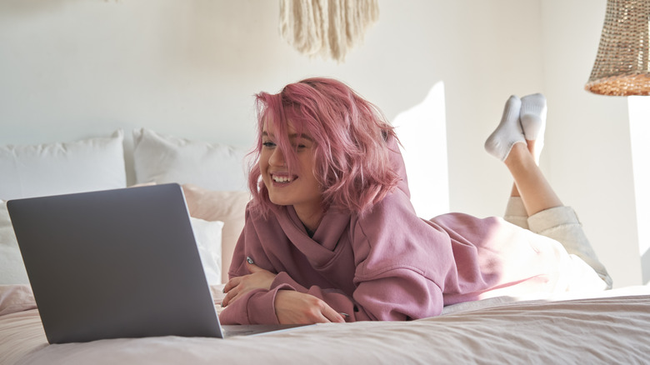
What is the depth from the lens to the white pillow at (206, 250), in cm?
206.6
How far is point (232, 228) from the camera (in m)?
2.258
